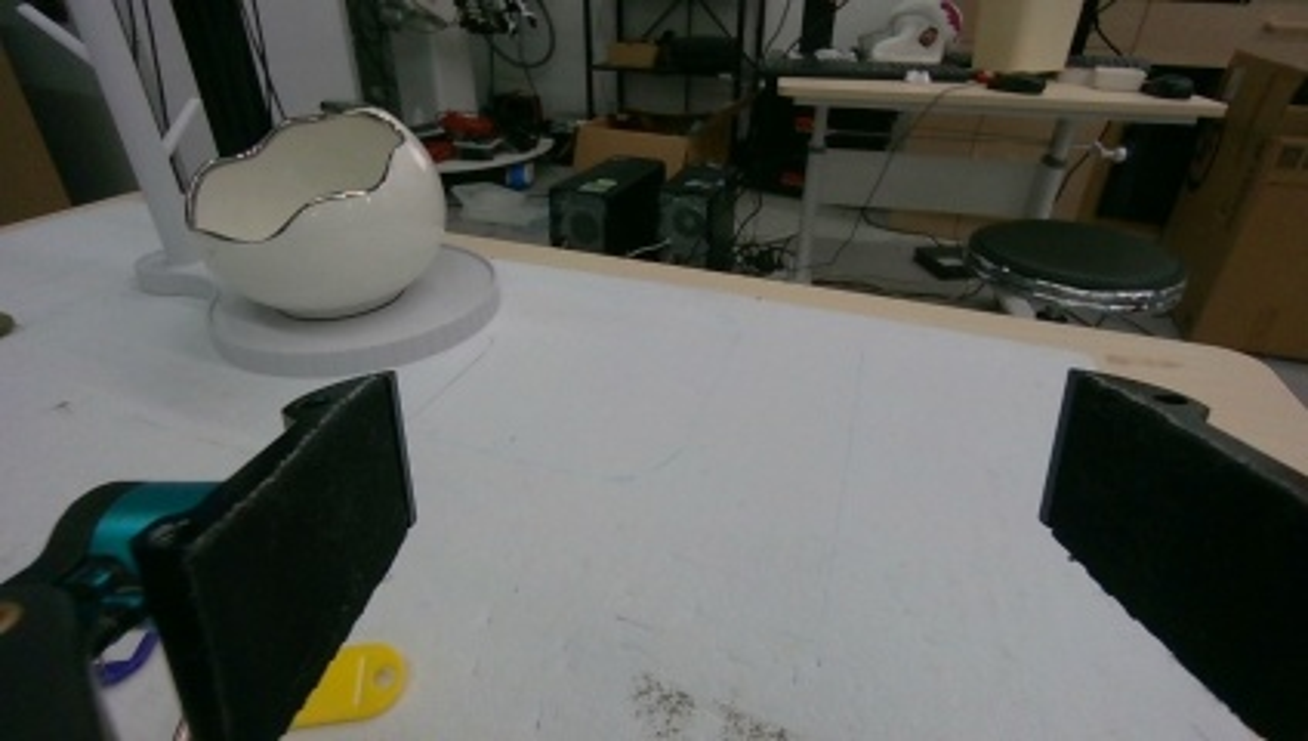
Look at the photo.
Question: Before I pick it up, is the white egg-shaped bowl wider than 5.7 cm? (yes/no)
Answer: yes

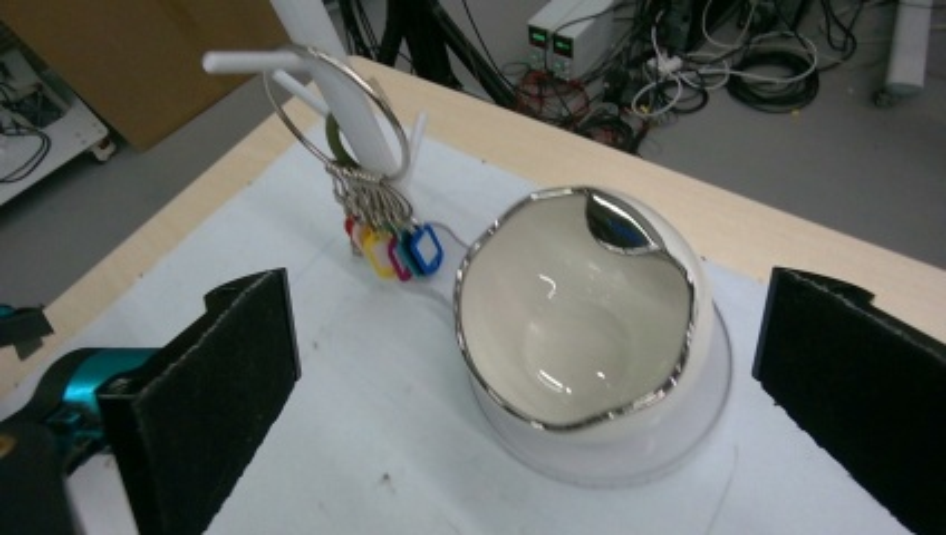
Question: Before I pick it up, is the bowl wider than 6 cm? (yes/no)
Answer: yes

